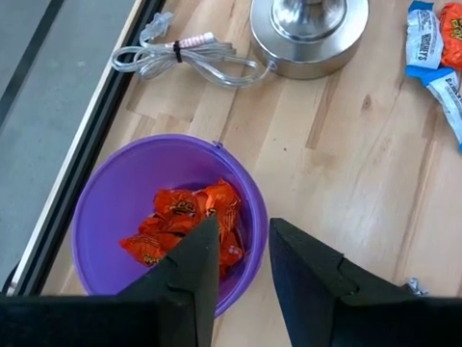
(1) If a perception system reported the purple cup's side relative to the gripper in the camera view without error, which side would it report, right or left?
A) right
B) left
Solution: B)
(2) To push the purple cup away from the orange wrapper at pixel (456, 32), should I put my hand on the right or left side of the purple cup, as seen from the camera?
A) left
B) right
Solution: B)
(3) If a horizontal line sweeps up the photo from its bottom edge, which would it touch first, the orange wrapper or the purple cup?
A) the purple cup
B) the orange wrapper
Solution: A)
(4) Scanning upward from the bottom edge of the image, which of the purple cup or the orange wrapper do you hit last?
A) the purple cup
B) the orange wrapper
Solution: B)
